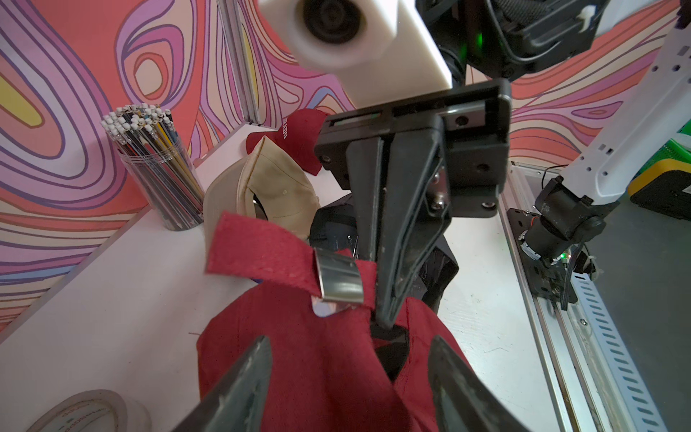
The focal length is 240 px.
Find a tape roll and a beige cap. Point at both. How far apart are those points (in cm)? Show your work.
Tape roll: pixel (97, 410), depth ≈ 25.7 cm
Beige cap: pixel (265, 174), depth ≈ 44.1 cm
Offset in the image plane ≈ 28.6 cm
Depth offset = 44.1 − 25.7 = 18.4 cm
Straight-line distance = √(offset in the image plane² + depth offset²) = √(28.6² + 18.4²) = 34.0 cm
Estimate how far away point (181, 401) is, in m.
0.28
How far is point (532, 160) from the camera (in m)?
0.66
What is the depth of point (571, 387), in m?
0.32
